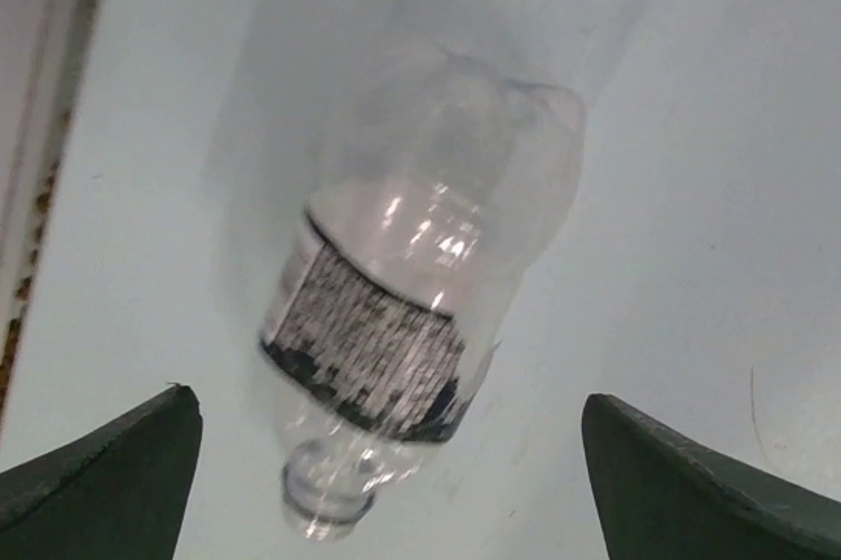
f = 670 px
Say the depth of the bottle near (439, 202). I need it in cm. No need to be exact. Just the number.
16

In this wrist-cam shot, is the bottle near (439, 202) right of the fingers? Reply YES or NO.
YES.

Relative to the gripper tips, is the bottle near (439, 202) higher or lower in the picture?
Higher.

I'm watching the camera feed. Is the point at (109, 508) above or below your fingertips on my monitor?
Below.

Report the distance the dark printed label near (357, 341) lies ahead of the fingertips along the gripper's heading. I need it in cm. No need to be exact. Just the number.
2

